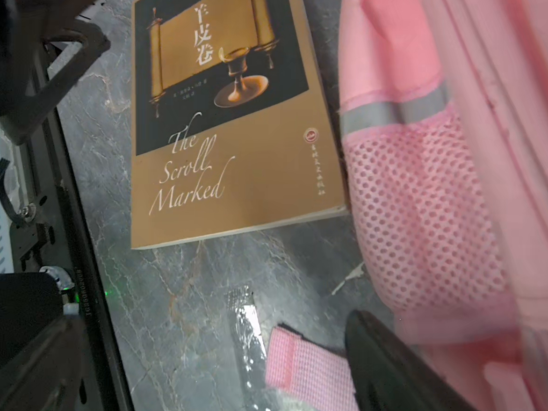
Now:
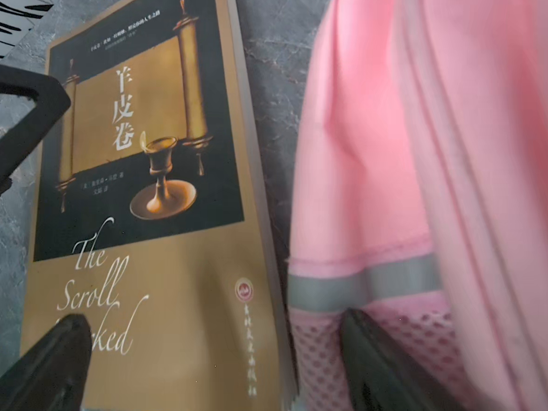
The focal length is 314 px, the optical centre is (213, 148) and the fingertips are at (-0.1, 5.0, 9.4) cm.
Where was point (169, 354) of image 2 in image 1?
[255, 188]
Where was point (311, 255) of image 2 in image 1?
[357, 91]
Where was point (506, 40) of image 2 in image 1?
out of view
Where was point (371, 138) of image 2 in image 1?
[395, 20]
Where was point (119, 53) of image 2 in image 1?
out of view
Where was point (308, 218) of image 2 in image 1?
[353, 69]
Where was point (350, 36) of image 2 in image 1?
out of view
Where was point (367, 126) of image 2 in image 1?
[391, 12]
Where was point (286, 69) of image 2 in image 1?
out of view
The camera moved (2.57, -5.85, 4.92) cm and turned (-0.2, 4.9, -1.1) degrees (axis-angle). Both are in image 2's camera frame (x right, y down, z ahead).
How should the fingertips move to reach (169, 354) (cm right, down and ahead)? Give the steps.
In image 1: (255, 188)
Lens distortion: small
Corrected for the turn = (255, 188) rotated by (0.2, -4.9, 1.1) degrees = (227, 187)
Disparity in y = 187 - 354 = -167 px
Pixels from centre = 187 - 148 = 39 px
Depth = (focal length × move down - pixels from centre × move ahead) / disparity = (314 × (-5.85) - 39 × 4.92) / (-167) = (-1836.9 - 191.88) / (-167) = -2028.78 / (-167) = 12.1 cm
Right of the camera ≈ -1.7 cm
Down from the camera ≈ 7.4 cm
Offset = (right, down, depth) - fingertips = (-1.7, 7.4, 12.1) - (-0.1, 5.0, 9.4) = (-1.6, 2.4, 2.7) cm
Is that point where the fingertips would close? no
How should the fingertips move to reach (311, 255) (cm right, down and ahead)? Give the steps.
In image 1: (357, 91)
Lens distortion: small
Corrected for the turn = (357, 91) rotated by (0.2, -4.9, 1.1) degrees = (327, 94)
Disparity in y = 94 - 255 = -161 px
Pixels from centre = 94 - 148 = -54 px
Depth = (focal length × move down - pixels from centre × move ahead) / disparity = (314 × (-5.85) - (-54) × 4.92) / (-161) = (-1836.9 - (-265.68)) / (-161) = -1571.22 / (-161) = 9.8 cm
Right of the camera ≈ 3.0 cm
Down from the camera ≈ 3.1 cm
Offset = (right, down, depth) - fingertips = (3.0, 3.1, 9.8) - (-0.1, 5.0, 9.4) = (3.1, -1.9, 0.4) cm
Is that point where the fingertips would close? maybe
